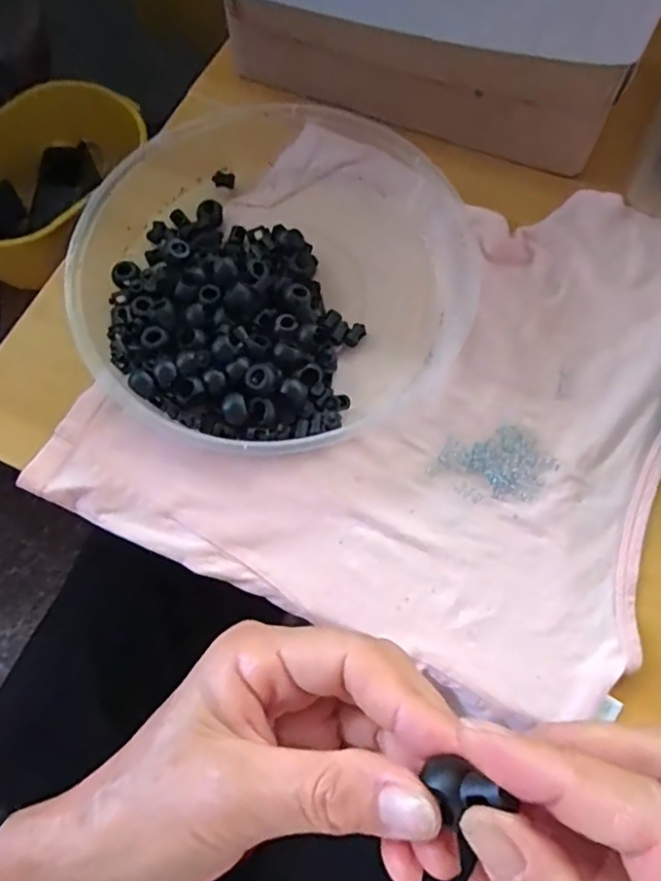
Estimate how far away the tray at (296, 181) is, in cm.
36.1
